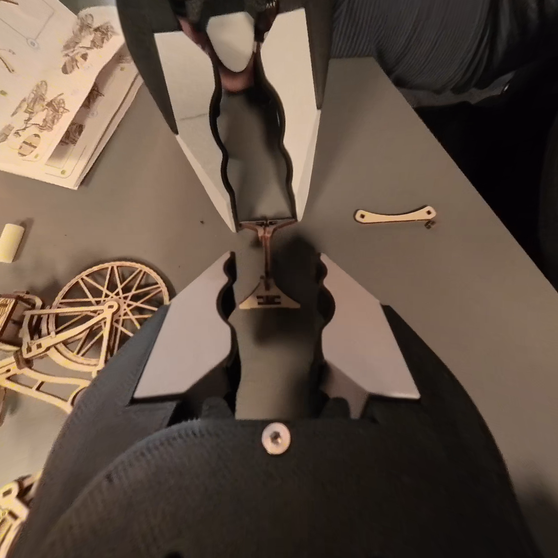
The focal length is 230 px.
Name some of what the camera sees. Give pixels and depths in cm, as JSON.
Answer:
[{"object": "loose curved wooden strip", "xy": [395, 216], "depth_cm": 16.7}, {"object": "tiny dark fragment", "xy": [429, 224], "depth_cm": 16.7}, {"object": "grey counter", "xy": [407, 302], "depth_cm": 15.7}, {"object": "open instruction booklet", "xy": [60, 90], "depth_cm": 17.5}, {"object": "pale cylinder", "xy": [10, 243], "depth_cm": 16.4}]

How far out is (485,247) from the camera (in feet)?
0.539

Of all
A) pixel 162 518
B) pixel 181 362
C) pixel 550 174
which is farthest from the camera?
pixel 550 174

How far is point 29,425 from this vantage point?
143mm

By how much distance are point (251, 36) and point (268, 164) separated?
7.0cm

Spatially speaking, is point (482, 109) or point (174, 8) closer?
point (174, 8)

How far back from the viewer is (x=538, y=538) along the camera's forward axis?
0.414ft

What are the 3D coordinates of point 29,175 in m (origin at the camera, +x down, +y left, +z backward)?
(-0.077, 0.186, -0.175)

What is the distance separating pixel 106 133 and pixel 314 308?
0.214m

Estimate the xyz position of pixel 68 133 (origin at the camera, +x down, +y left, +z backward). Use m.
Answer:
(-0.113, 0.163, -0.181)

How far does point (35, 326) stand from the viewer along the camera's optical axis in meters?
0.138

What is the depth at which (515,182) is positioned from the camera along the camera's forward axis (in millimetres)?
219

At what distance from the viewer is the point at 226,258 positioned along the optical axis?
0.123 metres

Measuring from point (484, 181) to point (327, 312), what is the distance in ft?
0.833

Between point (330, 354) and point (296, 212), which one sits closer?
point (330, 354)

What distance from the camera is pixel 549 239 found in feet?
0.584

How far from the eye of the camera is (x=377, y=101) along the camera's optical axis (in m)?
0.194

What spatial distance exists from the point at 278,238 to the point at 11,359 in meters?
0.168
